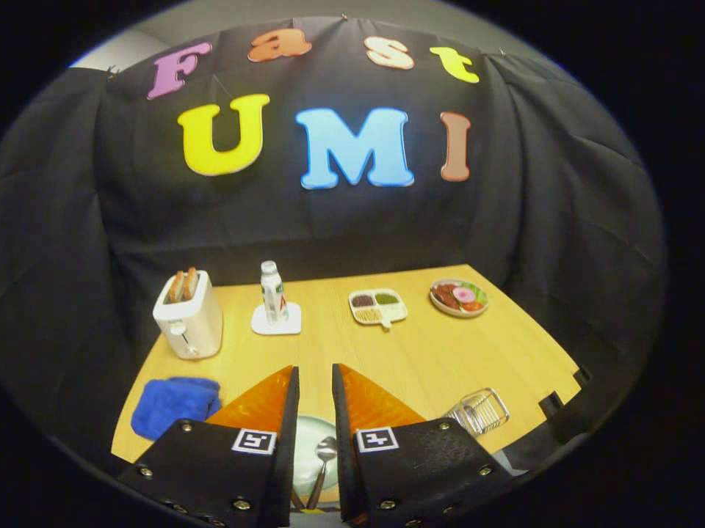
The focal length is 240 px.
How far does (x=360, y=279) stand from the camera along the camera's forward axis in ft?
2.84

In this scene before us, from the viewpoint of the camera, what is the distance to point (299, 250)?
76.7cm

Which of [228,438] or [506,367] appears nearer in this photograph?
[228,438]

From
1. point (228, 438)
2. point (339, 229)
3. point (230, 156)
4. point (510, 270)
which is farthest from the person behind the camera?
point (510, 270)

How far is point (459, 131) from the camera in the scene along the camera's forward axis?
2.317 ft

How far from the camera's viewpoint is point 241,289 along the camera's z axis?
755 millimetres

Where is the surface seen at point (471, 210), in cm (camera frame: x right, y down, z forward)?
(47.8, -24.6, 85.9)

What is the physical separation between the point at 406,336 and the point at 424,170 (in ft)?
2.00

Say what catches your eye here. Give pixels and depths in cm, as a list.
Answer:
- wooden tabletop (430,351): 52.1 cm
- plate (307,447): 26.7 cm
- blue cloth (173,405): 24.5 cm
- divided snack tray (378,307): 67.9 cm
- bottle (272,292): 54.6 cm
- white toaster (189,317): 37.4 cm

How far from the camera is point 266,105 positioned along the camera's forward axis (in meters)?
0.53

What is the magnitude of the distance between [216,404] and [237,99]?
88.0 cm

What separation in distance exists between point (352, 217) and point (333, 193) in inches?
4.30

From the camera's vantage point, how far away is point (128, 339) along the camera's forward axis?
0.56 metres

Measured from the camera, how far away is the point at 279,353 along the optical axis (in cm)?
49.1

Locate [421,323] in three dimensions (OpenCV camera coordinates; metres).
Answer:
(0.192, 0.184, 0.625)

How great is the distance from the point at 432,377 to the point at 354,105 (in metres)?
0.87

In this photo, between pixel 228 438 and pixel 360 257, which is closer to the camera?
pixel 228 438

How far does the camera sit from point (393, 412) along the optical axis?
8.5 centimetres
